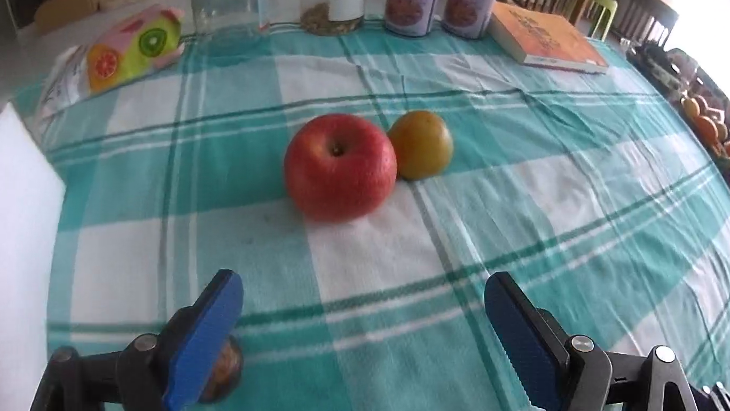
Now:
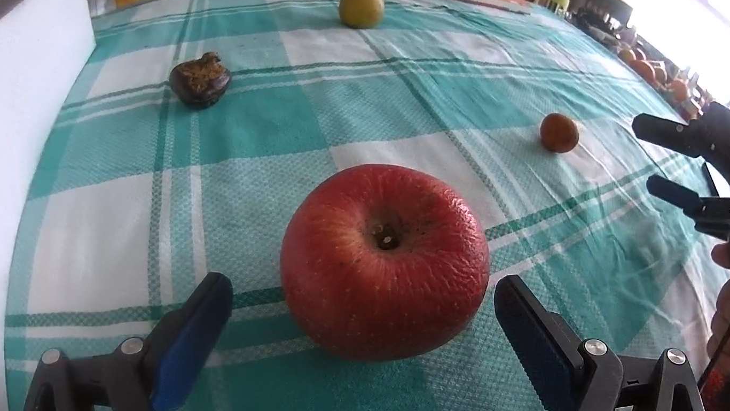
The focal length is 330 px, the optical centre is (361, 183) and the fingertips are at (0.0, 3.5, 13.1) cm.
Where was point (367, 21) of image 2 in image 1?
[427, 176]
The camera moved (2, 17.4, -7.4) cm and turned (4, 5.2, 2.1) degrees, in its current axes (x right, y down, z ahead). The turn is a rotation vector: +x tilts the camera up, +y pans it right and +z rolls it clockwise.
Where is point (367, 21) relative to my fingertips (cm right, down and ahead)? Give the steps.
Same point in image 1: (427, 176)
Lens distortion: too large to triangulate
Depth ≈ 31.0 cm
Right of the camera ≈ 0.6 cm
Down from the camera ≈ -16.6 cm
From the fingertips = (right, down, depth) − fingertips = (0.6, -16.6, 31.0) − (0.0, 3.5, 13.1) = (0.6, -20.1, 17.9) cm
Between the fingers? no
